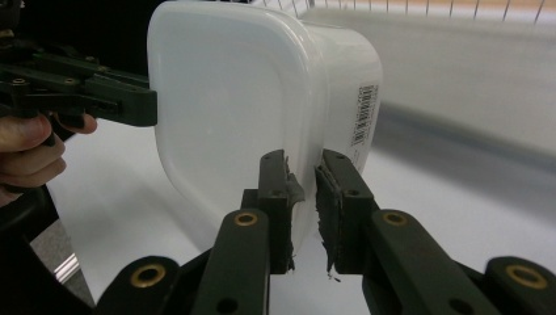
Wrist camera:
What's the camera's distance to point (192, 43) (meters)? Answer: It's roughly 0.159 m from the lens.
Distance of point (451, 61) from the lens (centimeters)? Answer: 27.2 cm from the camera.
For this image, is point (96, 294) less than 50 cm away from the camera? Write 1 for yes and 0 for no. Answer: 1
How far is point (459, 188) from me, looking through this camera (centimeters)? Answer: Point (459, 188) sits about 21.1 cm away.
